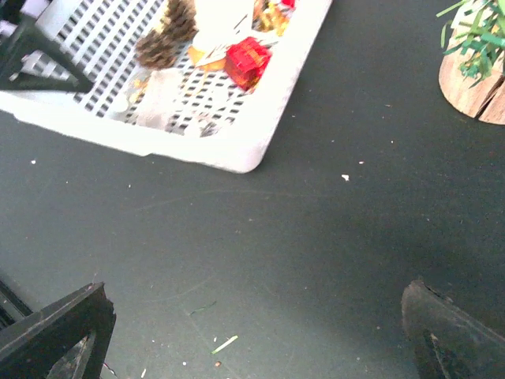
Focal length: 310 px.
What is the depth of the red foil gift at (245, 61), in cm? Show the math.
Physical span ≈ 4.3 cm
Edges: (232, 79), (259, 44)
Span in the image = sqrt((259 - 232)^2 + (79 - 44)^2) = 44 px
Depth = focal length * physical span / span in the image = 310 * 4.3 / 44 = 30.3 cm
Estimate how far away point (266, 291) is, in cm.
23.4
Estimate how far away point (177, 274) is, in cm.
26.1
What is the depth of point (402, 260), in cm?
21.6
